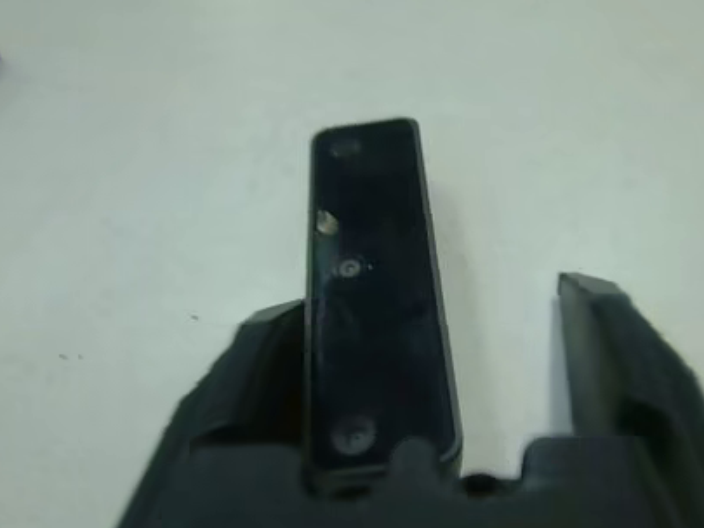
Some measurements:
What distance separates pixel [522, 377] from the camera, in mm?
109

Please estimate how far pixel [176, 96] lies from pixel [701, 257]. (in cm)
17.5

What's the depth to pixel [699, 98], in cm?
14.8

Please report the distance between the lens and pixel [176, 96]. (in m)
0.198

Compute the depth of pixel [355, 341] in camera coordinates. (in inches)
3.8

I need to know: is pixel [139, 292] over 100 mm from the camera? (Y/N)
Y

